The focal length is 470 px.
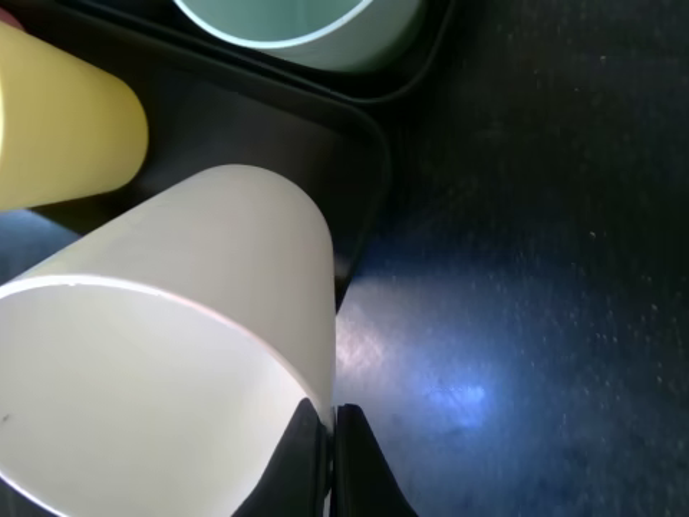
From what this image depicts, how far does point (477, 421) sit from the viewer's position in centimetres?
19.2

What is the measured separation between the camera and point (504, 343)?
185 millimetres

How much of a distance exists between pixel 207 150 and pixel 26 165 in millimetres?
72

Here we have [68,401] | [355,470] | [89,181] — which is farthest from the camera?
[89,181]

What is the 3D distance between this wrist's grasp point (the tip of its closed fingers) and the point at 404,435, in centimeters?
11.6

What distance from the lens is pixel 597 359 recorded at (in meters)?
0.177

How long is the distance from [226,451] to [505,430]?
0.122 meters

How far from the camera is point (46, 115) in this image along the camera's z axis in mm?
148

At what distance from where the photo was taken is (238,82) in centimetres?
19.4

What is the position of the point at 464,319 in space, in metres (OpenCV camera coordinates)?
(0.047, 0.024, 0.188)

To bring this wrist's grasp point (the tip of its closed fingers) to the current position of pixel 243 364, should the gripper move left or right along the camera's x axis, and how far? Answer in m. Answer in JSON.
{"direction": "left", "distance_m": 0.025}

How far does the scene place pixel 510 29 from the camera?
167 mm

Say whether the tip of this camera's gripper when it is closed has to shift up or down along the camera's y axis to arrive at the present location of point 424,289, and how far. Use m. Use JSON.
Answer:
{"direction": "up", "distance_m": 0.023}

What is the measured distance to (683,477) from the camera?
17.6 cm

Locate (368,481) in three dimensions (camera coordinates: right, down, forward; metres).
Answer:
(0.003, 0.032, 0.067)

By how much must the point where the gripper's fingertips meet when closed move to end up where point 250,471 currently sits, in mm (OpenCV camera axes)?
(-19, 15, 12)

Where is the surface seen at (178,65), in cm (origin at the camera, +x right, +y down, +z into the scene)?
(-7.2, -8.4, 20.2)

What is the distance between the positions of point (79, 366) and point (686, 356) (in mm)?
194

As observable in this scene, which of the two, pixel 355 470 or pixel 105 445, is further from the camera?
pixel 105 445

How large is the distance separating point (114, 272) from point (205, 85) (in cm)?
15.2

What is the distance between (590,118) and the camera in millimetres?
165

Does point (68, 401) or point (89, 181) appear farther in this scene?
point (89, 181)

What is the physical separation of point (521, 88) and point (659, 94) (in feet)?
0.142

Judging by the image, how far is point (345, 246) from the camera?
0.633ft

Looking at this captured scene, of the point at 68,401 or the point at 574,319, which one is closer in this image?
the point at 68,401

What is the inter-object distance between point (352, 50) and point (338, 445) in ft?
0.369

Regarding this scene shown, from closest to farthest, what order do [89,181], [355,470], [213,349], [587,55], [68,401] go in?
[355,470]
[68,401]
[213,349]
[587,55]
[89,181]
